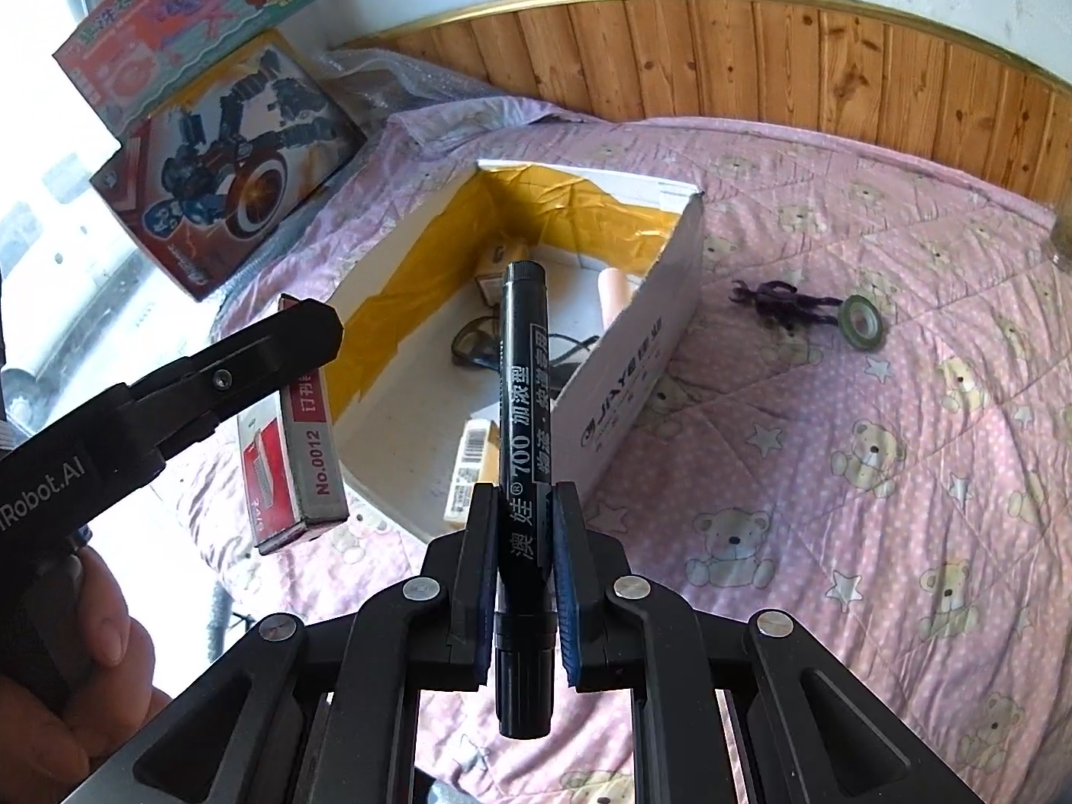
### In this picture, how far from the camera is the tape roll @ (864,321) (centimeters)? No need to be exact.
Maybe 32 centimeters.

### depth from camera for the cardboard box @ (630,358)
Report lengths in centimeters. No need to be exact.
Around 28 centimeters.

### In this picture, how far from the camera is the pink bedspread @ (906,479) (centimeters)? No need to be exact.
The pink bedspread @ (906,479) sits about 25 centimeters away.

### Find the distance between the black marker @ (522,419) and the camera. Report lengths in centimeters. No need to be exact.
That's 12 centimeters.

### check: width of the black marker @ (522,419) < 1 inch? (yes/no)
yes

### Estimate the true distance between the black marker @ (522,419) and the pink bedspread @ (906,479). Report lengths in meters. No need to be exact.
Roughly 0.31 meters.

